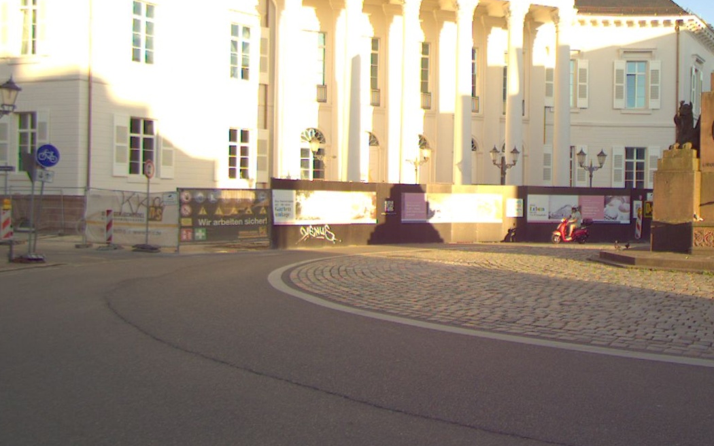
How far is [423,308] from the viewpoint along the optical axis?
8.76m

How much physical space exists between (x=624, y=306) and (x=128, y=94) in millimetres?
28774

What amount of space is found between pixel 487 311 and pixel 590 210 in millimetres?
24345

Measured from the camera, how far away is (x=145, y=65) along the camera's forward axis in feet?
108

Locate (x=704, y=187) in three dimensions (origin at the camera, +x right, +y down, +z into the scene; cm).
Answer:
(797, -76, 1444)

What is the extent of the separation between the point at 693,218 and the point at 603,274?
3500mm

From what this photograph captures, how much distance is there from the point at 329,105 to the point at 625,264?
25581 mm

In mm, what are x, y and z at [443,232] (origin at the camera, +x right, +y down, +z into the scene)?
(3931, 436, 29856)

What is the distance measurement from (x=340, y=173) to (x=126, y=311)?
24.9 meters

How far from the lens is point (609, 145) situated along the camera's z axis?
40037 mm

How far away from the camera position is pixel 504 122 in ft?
117

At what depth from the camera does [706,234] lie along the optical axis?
1352 cm

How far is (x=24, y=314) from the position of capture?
9.09 m

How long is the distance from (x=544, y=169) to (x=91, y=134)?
24838 mm

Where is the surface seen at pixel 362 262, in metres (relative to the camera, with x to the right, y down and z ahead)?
(0.15, 0.86, 15.65)

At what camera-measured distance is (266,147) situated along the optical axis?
37076mm

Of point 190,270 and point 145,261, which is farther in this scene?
point 145,261

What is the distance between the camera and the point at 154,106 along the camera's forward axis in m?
33.5

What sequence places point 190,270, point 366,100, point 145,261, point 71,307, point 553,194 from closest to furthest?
1. point 71,307
2. point 190,270
3. point 145,261
4. point 553,194
5. point 366,100

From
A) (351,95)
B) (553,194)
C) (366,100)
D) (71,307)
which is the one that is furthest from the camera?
(366,100)

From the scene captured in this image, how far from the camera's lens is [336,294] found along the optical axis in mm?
10246

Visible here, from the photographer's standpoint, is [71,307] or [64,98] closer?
[71,307]
